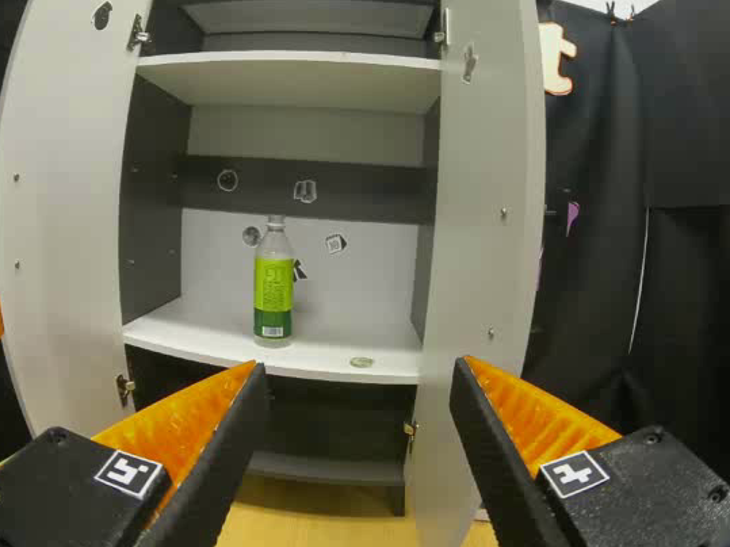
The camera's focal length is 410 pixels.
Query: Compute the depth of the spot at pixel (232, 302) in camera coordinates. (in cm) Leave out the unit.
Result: 82.6
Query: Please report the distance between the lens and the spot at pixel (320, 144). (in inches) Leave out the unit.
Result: 30.0
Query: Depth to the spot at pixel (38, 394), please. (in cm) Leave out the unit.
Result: 34.0
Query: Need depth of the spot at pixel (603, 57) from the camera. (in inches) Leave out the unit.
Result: 35.2
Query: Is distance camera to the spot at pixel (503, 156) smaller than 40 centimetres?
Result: yes
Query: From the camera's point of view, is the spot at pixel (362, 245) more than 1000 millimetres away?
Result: no
